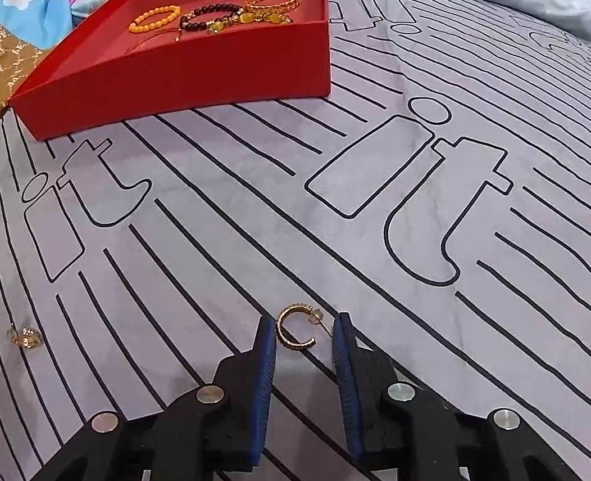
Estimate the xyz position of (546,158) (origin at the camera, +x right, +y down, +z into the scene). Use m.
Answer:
(0.143, -0.047, 0.157)

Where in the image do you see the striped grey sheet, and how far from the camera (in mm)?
(414, 213), 148 mm

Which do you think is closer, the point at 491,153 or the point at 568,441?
the point at 568,441

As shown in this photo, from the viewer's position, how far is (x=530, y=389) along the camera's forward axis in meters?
0.102

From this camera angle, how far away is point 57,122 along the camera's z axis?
20.4cm

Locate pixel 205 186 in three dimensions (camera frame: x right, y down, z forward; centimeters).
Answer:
(-4.5, -2.7, 16.9)

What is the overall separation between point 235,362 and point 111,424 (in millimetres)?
40

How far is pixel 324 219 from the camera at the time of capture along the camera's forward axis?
152 millimetres

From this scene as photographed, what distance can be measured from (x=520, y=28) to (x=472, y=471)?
0.377 m

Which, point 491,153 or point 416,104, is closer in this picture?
point 491,153

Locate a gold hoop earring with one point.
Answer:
(296, 327)

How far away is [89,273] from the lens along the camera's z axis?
152 mm

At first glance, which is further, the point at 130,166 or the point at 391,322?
the point at 130,166

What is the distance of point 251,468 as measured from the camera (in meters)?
0.065

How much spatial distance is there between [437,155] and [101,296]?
0.587 ft

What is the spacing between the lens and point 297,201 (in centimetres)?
15.8

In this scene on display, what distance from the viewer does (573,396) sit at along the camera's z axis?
0.096 meters

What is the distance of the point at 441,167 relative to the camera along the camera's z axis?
0.160 meters

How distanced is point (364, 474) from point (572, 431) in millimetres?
86
